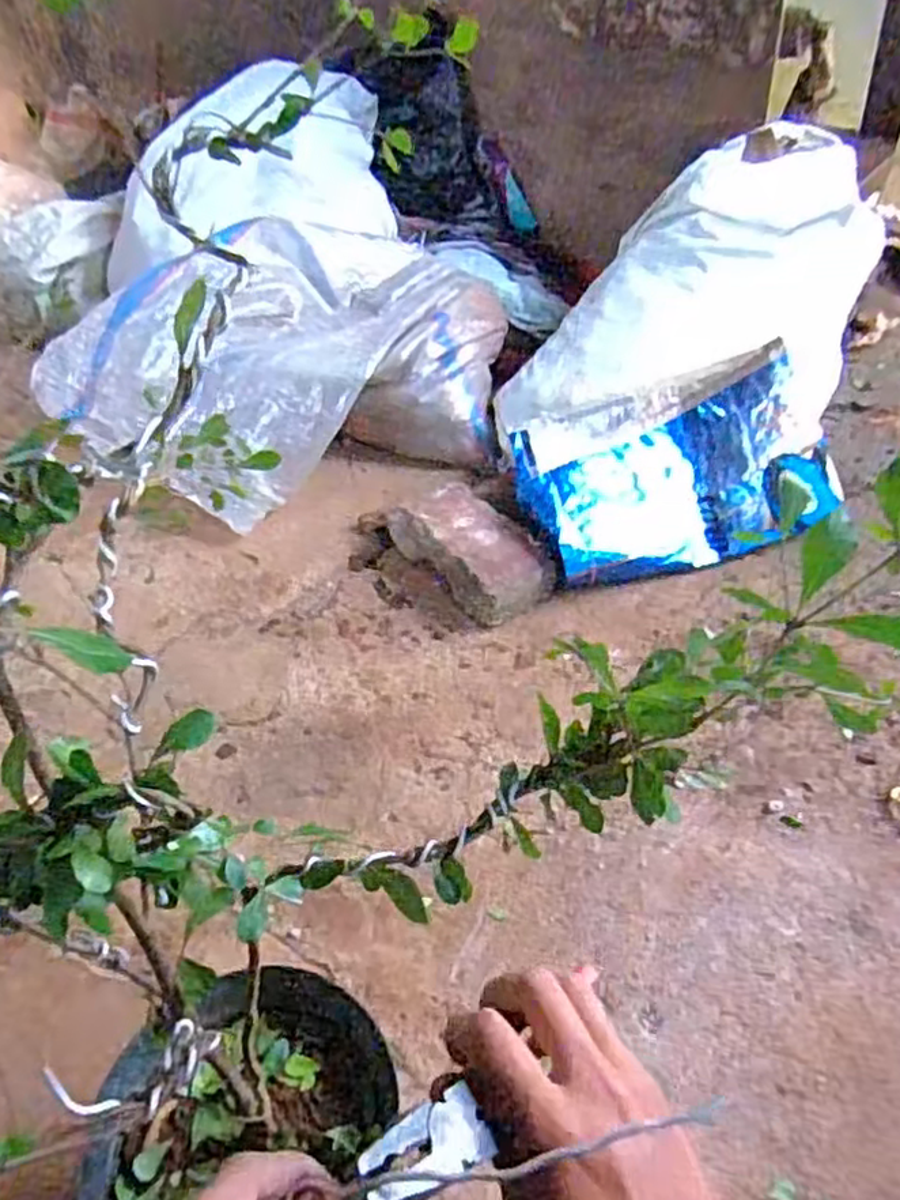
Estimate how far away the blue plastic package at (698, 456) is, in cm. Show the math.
Edge pixels: (536, 528), (820, 441)
Physical size ~ 34.8 cm
Size in pixels = sqrt((820 - 536)**2 + (528 - 441)**2) = 297 px
Focal length ~ 840 px
Depth = focal length * physical size / size in pixels = 840 * 34.8 / 297 = 98.4 cm
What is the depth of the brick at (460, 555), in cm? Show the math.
Edge pixels: (409, 501), (528, 611)
Physical size ~ 19.0 cm
Size in pixels = sqrt((528 - 409)**2 + (611 - 501)**2) = 162 px
Depth = focal length * physical size / size in pixels = 840 * 19.0 / 162 = 98.5 cm
